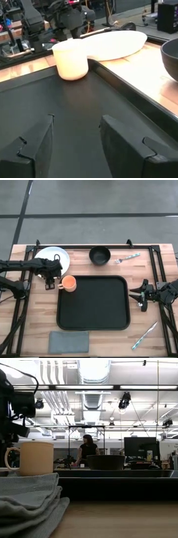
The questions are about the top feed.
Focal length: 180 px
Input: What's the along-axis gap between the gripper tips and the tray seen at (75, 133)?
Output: Around 168 millimetres.
